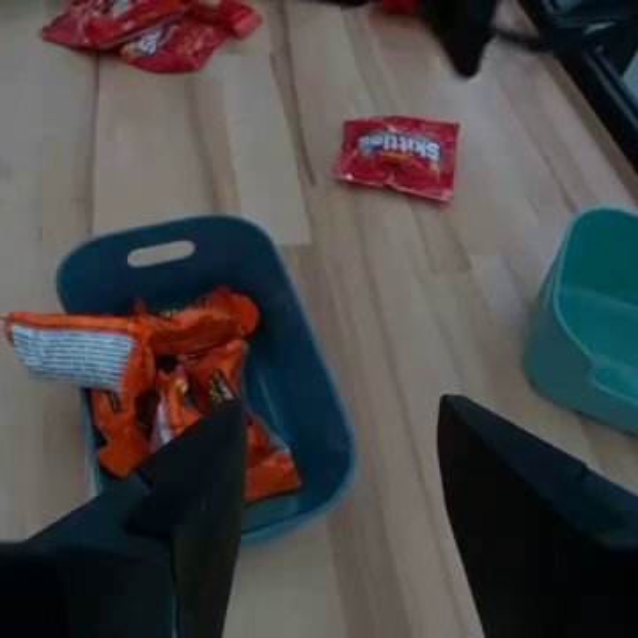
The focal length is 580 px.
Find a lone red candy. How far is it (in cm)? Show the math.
Location: (399, 151)
Edges: (341, 147), (453, 162)
Size in the image = √((453 - 341)² + (162 - 147)²) = 113 px
Physical size ≈ 7.8 cm
Depth = focal length · physical size / size in the image = 580 · 7.8 / 113 = 40.0 cm
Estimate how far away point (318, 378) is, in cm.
24.8
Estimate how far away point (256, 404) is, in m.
0.293
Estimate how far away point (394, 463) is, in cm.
28.5
